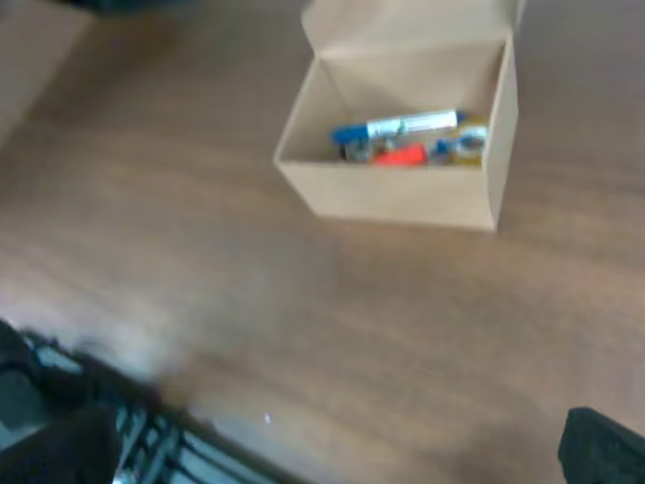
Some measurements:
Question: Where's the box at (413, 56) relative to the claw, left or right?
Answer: right

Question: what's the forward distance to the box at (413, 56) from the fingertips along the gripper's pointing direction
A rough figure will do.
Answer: 41 cm

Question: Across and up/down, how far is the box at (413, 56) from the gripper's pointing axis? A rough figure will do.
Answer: right 7 cm; up 6 cm

